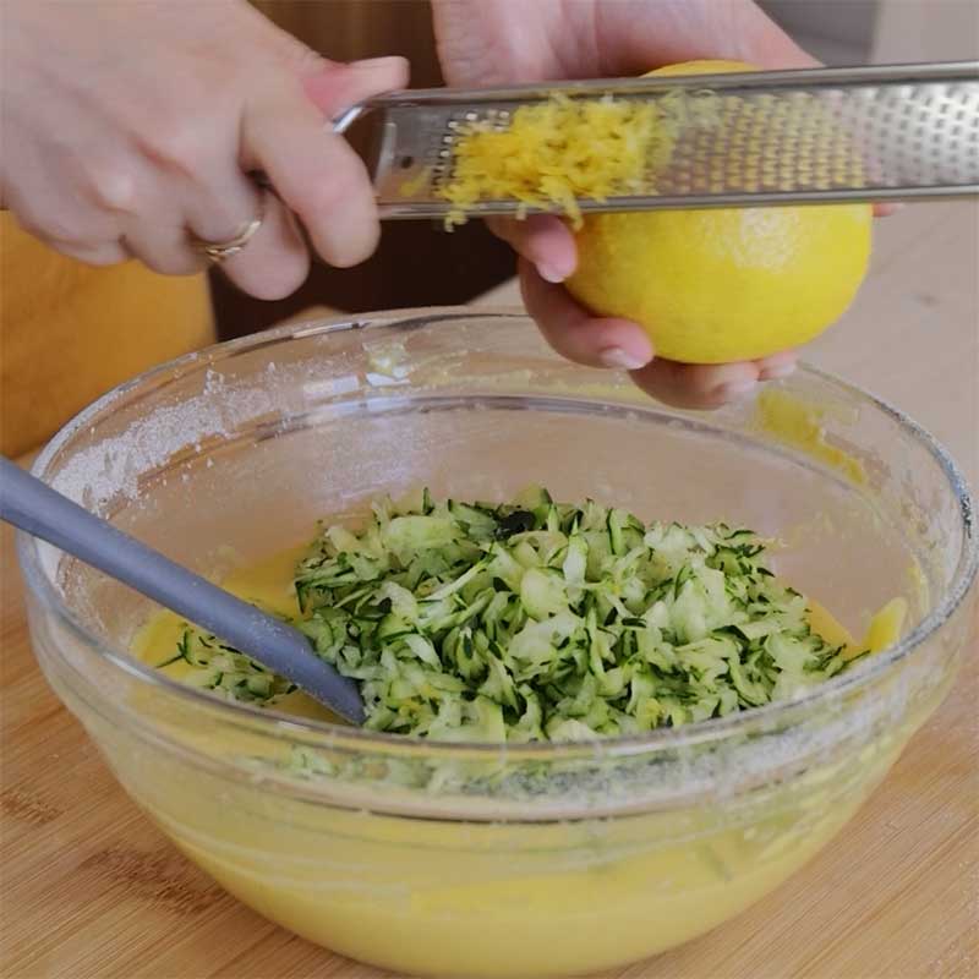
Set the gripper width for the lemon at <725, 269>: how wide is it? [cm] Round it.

I'd estimate 7 centimetres.

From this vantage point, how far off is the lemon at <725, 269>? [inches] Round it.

That's 22 inches.

